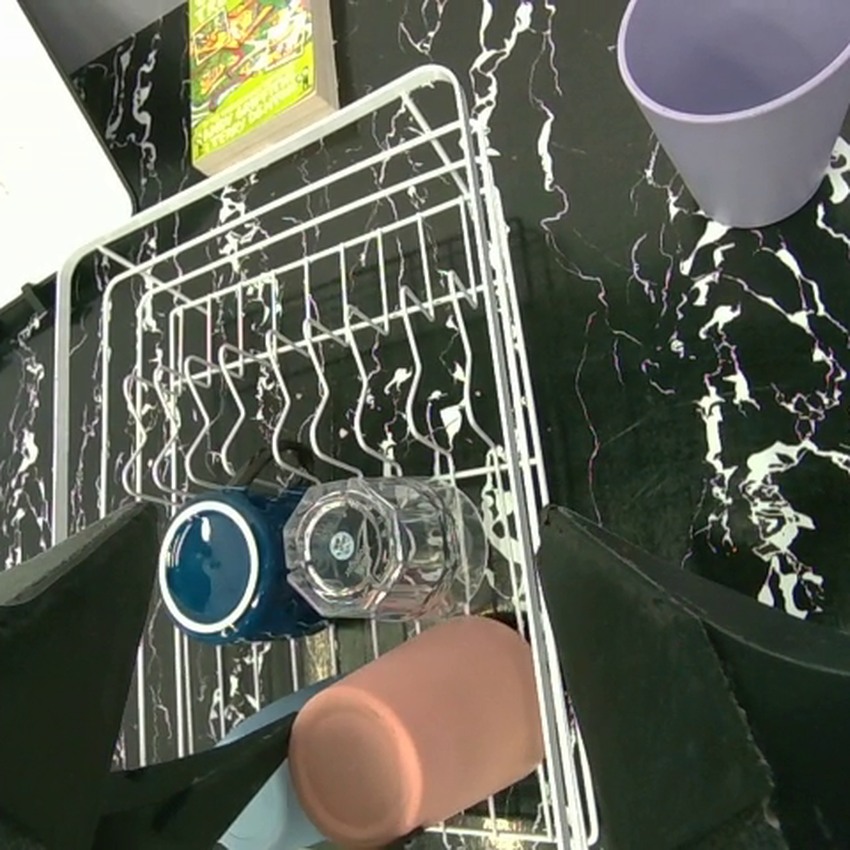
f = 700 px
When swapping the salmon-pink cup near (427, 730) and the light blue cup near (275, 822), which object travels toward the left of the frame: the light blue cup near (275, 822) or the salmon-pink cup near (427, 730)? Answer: The salmon-pink cup.
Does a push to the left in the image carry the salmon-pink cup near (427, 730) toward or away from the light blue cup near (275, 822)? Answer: Toward.
